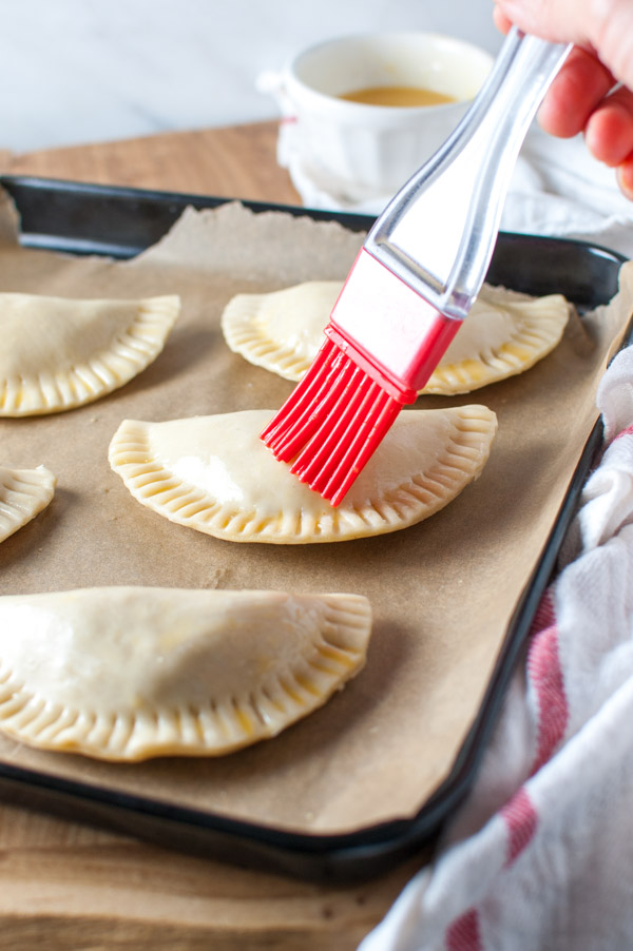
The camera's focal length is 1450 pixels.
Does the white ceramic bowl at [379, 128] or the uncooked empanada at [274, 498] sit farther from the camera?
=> The white ceramic bowl
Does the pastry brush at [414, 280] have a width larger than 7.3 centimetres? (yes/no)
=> No
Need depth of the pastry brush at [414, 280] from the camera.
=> 40.8 centimetres
